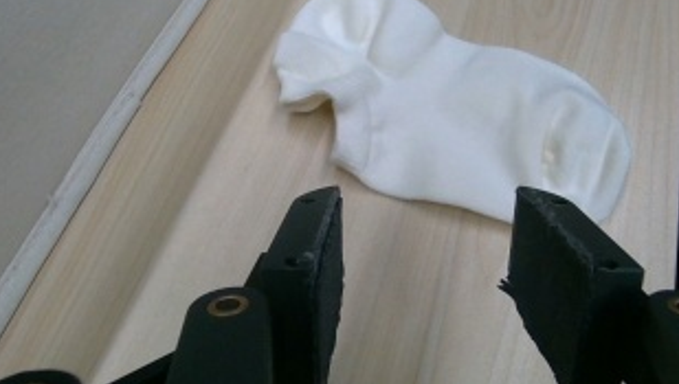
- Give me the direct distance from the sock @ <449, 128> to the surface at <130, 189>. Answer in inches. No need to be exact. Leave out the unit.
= 5
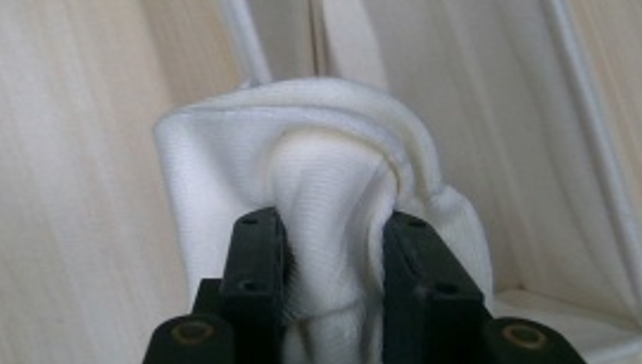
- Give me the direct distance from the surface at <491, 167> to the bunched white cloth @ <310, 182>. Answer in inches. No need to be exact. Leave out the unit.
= 7
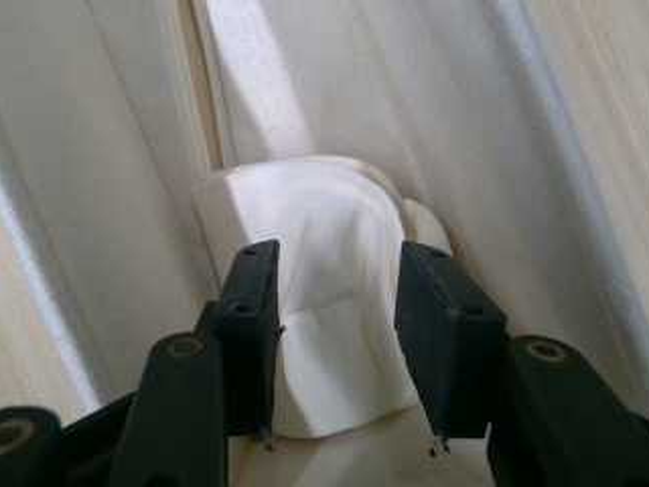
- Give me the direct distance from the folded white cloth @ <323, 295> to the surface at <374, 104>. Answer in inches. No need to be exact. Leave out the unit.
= 4
